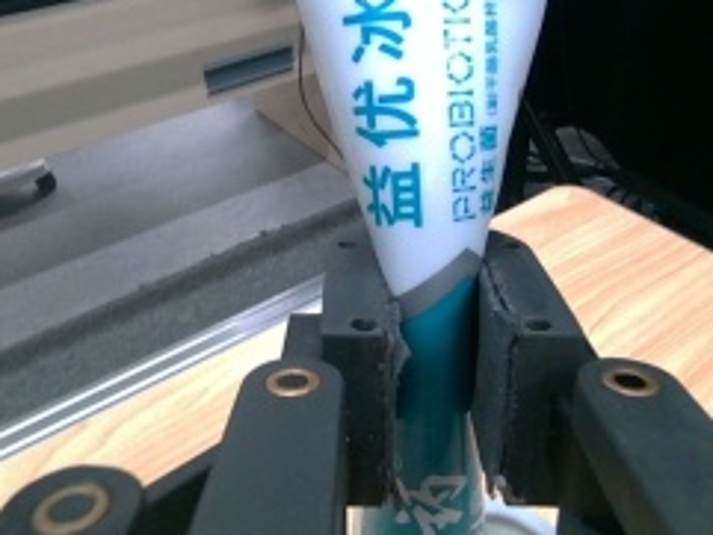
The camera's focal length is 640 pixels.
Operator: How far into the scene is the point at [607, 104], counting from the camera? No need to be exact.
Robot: 1.4 meters
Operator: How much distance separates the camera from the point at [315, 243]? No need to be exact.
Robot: 1.6 meters
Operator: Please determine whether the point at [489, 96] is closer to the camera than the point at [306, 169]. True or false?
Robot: True
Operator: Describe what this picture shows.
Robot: A black gripper holds a white and teal tube with Chinese lettering upright over a light wooden table.
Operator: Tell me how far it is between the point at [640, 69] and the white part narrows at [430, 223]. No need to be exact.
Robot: 1.4 meters
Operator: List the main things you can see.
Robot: Gripper, white and teal tube, wooden table
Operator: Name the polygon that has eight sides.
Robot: A polygon with eight sides is called an octagon.
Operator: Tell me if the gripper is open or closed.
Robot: Closed around the tube
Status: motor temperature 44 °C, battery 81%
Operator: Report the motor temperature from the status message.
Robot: The motor temperature is 44 °C.
